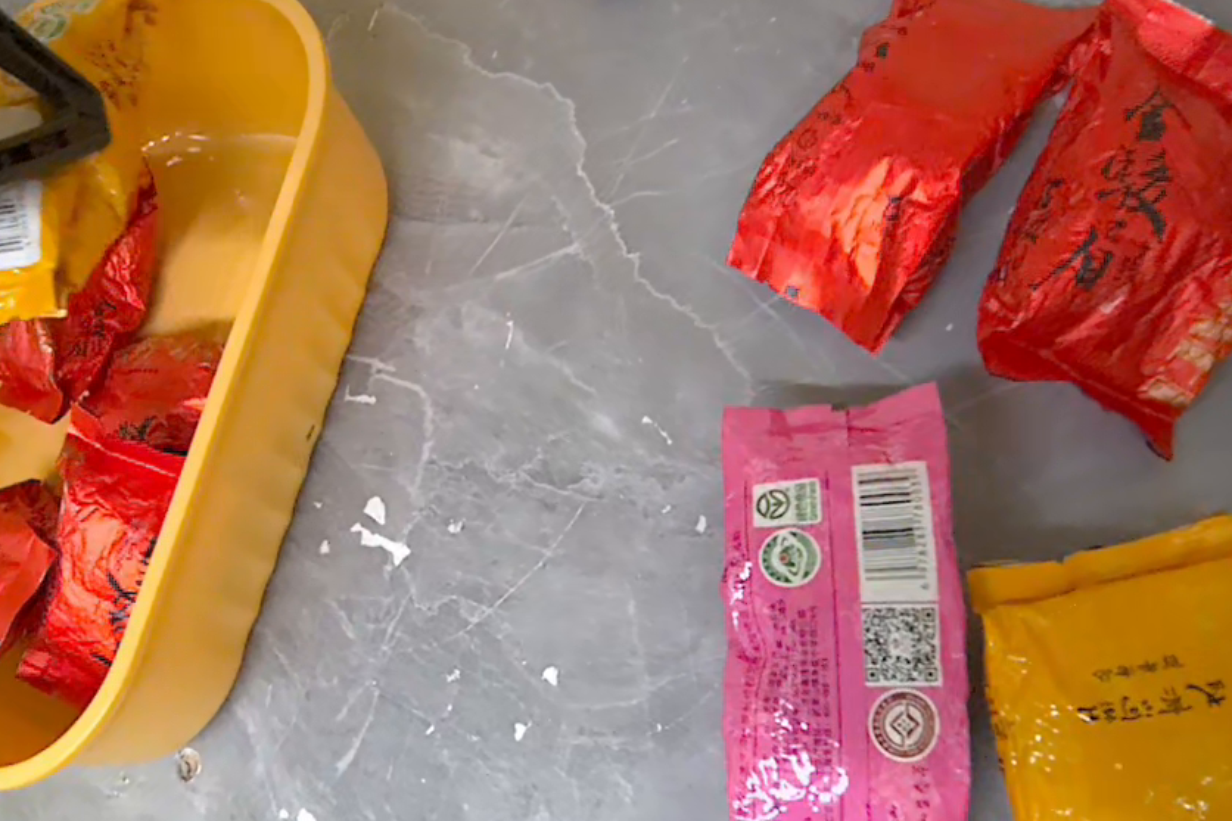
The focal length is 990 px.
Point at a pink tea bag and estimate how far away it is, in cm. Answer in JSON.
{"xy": [846, 684], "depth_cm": 22.8}
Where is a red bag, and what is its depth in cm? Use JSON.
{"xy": [1141, 260], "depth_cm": 22.8}
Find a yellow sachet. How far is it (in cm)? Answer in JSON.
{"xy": [1170, 781], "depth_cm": 20.1}
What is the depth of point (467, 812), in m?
0.29
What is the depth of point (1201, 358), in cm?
23.6
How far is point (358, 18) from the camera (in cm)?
38.4
